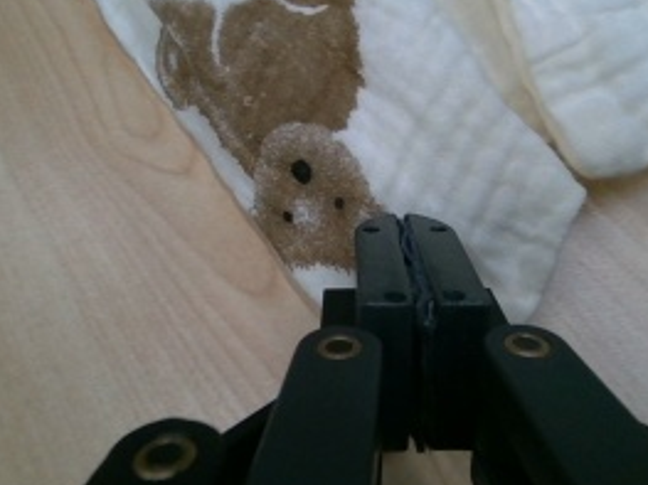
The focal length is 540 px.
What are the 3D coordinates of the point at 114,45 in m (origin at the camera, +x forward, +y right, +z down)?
(0.143, -0.055, -0.052)

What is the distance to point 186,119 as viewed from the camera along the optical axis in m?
0.128

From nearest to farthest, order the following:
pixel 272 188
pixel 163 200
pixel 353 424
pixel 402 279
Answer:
pixel 353 424
pixel 402 279
pixel 272 188
pixel 163 200

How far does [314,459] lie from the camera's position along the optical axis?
52mm

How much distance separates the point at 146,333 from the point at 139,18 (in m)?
0.084

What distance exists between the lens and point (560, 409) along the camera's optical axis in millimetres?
57

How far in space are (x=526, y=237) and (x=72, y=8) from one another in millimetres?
135

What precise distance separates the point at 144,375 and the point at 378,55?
0.278 feet

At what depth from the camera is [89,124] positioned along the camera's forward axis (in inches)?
5.33

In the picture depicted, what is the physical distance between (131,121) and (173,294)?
46mm

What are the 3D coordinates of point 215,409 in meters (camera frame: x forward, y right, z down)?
(0.110, -0.021, 0.033)

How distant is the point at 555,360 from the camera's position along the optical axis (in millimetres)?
65

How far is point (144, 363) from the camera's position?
0.115 m

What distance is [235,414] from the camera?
109 mm

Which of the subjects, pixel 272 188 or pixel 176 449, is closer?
pixel 176 449

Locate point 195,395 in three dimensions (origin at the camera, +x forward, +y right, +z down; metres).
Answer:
(0.111, -0.026, 0.031)

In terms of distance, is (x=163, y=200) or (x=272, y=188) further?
(x=163, y=200)

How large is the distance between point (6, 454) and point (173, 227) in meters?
0.056

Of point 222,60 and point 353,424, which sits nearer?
point 353,424

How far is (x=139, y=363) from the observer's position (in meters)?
0.115

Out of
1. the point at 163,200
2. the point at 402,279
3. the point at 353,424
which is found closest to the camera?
the point at 353,424

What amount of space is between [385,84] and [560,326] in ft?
0.204

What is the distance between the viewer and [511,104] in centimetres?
10.3
